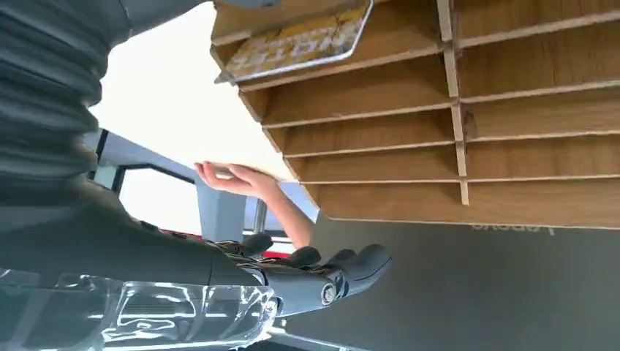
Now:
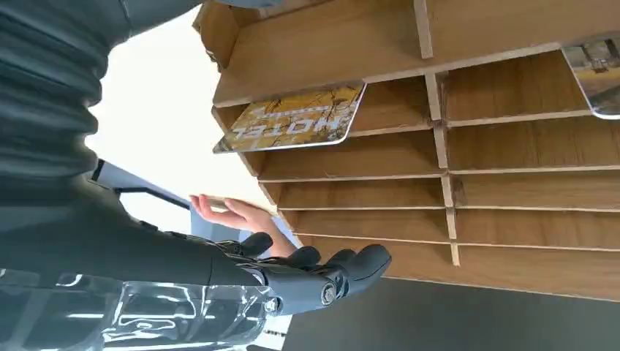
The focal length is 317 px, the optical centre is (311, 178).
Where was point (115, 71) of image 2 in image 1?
hidden
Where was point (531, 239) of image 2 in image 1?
[543, 169]
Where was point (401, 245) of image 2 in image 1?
[409, 187]
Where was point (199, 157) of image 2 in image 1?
[201, 120]
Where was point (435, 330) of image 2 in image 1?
[444, 274]
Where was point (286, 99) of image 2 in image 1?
[287, 27]
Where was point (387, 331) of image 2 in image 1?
[397, 277]
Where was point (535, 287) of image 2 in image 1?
[546, 219]
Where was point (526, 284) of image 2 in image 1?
[536, 218]
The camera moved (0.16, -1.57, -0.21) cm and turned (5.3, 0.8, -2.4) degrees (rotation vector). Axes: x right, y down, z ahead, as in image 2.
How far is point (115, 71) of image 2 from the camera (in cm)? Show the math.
In image 1: hidden, so can't triangulate
Depth by eye ~ 25.3 cm
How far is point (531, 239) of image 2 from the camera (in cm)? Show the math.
In image 1: (543, 169)
Lens distortion: small
Corrected for the turn = (543, 169) rotated by (-5.3, -0.8, 2.4) degrees = (537, 208)
Disparity in y = 208 - 239 = -31 px
Pixels from centre = 208 - 178 = 30 px
Depth = (focal length * move down - pixels from centre * move ahead) / disparity = (317 * (-1.57) - 30 * (-0.21)) / (-31) = (-497.69 - (-6.3)) / (-31) = -491.39 / (-31) = 15.9 cm
